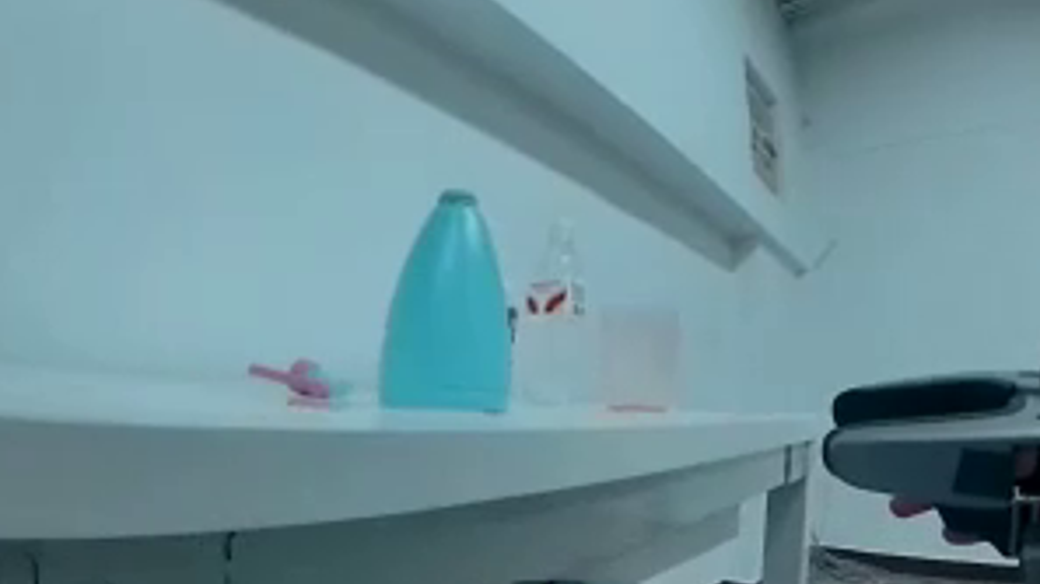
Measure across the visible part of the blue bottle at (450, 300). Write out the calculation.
True size ~ 7.1 cm
Edges: (394, 297), (510, 304)
Size in pixels = sqrt((510 - 394)**2 + (304 - 297)**2) = 116 px
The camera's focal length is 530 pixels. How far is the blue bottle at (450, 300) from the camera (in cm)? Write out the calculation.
Distance = focal length * true size / size in pixels = 530 * 7.1 / 116 = 32.4 cm
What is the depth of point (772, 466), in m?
0.511
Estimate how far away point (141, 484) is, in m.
0.091
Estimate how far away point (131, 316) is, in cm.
57.6
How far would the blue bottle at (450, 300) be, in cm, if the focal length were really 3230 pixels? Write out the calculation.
Distance = focal length * true size / size in pixels = 3230 * 7.1 / 116 = 197.7 cm
